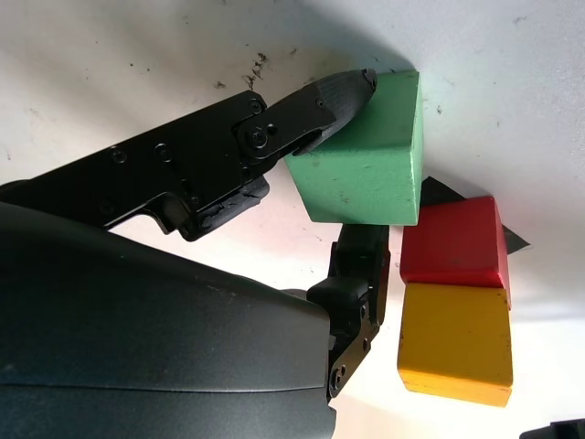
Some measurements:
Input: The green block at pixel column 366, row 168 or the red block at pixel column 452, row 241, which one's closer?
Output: The green block
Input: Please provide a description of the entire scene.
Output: A black robotic gripper reaches in from the left, with its fingers at a green block. A red block and a yellow-orange block sit next to each other to the right of the gripper. The surface beneath them is pale, with some dark specks and marks.
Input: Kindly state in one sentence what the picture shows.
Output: The picture shows a black robotic gripper with a green block at its fingers, near a red block and a yellow-orange block on a pale surface.
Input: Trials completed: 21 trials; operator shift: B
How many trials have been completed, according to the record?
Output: 21 trials
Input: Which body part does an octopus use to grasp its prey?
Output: Its arms
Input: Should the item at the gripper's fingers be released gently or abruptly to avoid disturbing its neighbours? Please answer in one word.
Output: Gently
